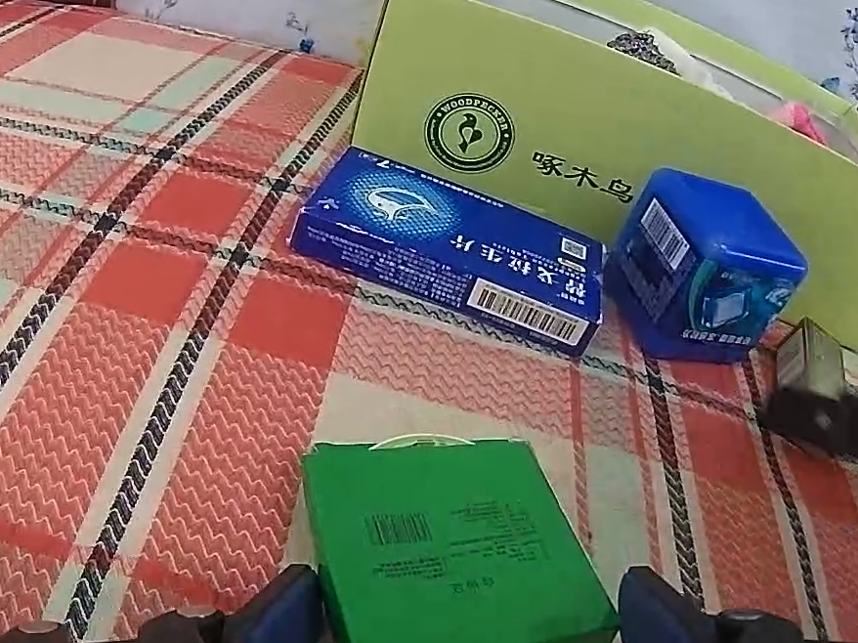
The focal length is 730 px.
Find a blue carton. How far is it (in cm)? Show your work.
Position in the image: (407, 229)
Endpoints: (311, 194), (601, 303)
Size in the image = √((601 - 311)² + (303 - 194)²) = 310 px
Real size ≈ 10.8 cm
Depth = focal length · real size / size in the image = 730 · 10.8 / 310 = 25.4 cm
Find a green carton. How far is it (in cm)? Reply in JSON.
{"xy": [498, 88], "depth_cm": 26.5}
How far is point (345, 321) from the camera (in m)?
0.230
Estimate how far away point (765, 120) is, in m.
0.260
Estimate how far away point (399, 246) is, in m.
0.236
